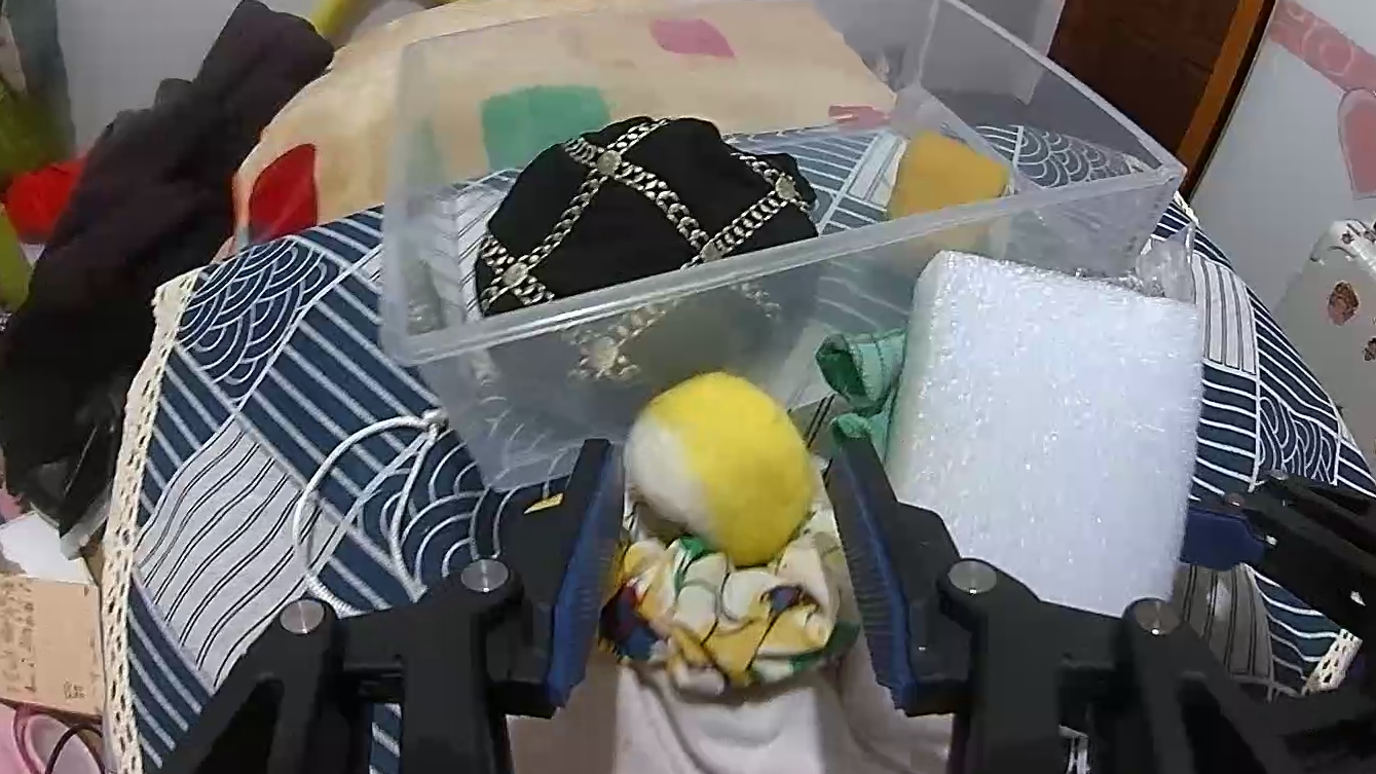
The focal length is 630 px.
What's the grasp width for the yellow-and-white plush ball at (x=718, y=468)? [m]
0.044m
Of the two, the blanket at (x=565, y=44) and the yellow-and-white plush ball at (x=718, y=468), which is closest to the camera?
the yellow-and-white plush ball
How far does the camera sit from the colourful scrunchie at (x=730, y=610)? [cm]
11.4cm
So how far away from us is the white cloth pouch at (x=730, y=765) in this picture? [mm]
107mm
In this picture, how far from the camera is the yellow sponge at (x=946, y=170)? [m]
0.233m
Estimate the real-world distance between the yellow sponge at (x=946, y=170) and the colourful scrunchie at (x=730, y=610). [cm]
18.3cm
